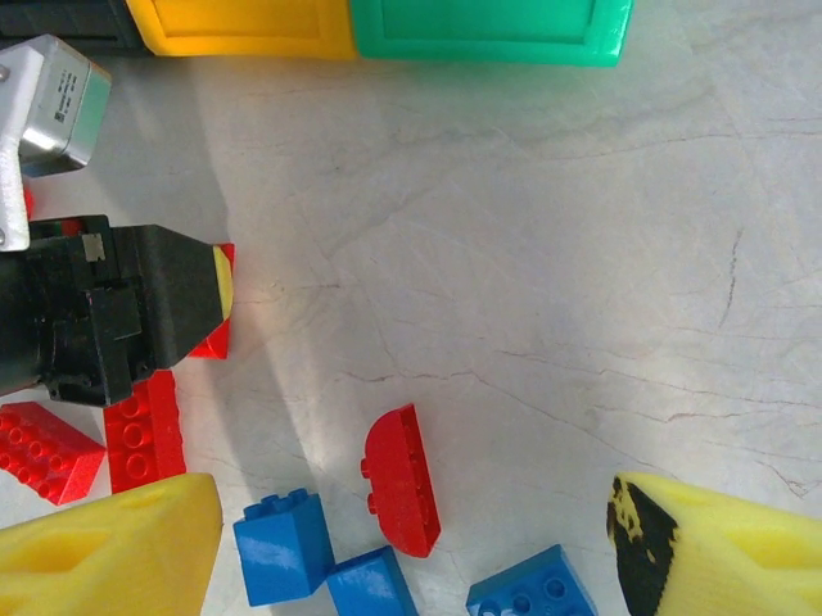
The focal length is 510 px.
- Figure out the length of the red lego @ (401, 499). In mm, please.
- around 60 mm
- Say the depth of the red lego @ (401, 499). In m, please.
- around 0.219 m
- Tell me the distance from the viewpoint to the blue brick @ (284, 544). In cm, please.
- around 22.9 cm
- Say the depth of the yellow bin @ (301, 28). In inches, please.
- around 9.5 in
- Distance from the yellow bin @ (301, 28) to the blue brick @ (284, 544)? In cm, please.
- around 24.4 cm
